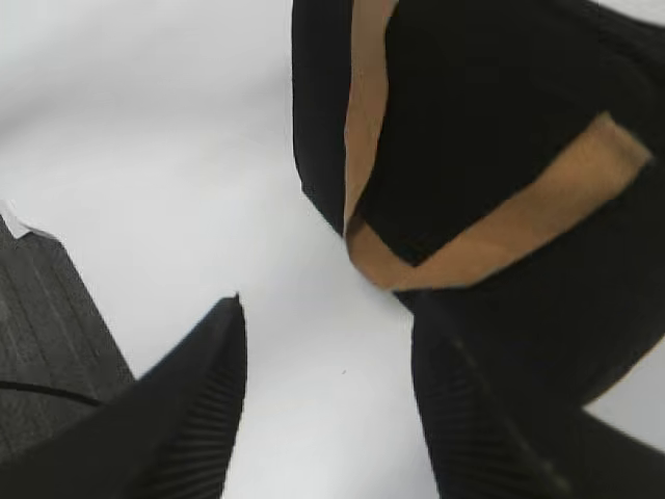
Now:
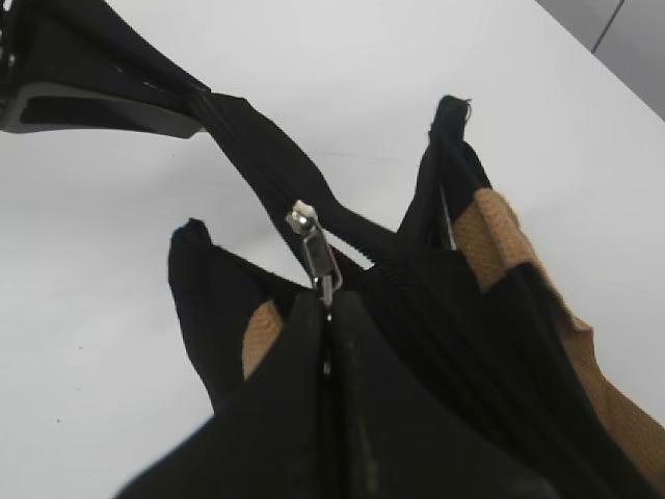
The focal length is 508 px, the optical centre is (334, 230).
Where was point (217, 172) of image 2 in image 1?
[272, 62]
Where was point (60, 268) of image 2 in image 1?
[172, 146]
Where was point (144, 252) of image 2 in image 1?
[232, 123]
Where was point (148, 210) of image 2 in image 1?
[226, 97]
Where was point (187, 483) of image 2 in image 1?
on the gripper
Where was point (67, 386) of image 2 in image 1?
[200, 213]
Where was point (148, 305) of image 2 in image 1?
[245, 154]
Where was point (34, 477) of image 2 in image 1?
[194, 269]
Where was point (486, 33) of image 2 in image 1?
out of view
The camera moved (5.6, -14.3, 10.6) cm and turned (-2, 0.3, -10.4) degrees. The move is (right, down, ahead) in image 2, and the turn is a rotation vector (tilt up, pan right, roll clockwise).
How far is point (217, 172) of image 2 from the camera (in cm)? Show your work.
In image 1: (272, 62)
Lens distortion: small
With the camera's turn undone = (272, 62) rotated by (2, -0.3, 10.4) degrees = (302, 33)
Parallax in y = 33 - 172 = -139 px
Pixels from centre = 33 - 230 = -197 px
Depth = (focal length * move down - pixels from centre * move ahead) / parallax = (508 * (-14.3) - (-197) * 10.6) / (-139) = (-7264.4 - (-2088.2)) / (-139) = -5176.2 / (-139) = 37.2 cm
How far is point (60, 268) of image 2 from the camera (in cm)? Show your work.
In image 1: (172, 146)
Lens distortion: small
With the camera's turn undone = (172, 146) rotated by (2, -0.3, 10.4) degrees = (187, 99)
Parallax in y = 99 - 268 = -169 px
Pixels from centre = 99 - 230 = -131 px
Depth = (focal length * move down - pixels from centre * move ahead) / parallax = (508 * (-14.3) - (-131) * 10.6) / (-169) = (-7264.4 - (-1388.6)) / (-169) = -5875.8 / (-169) = 34.8 cm
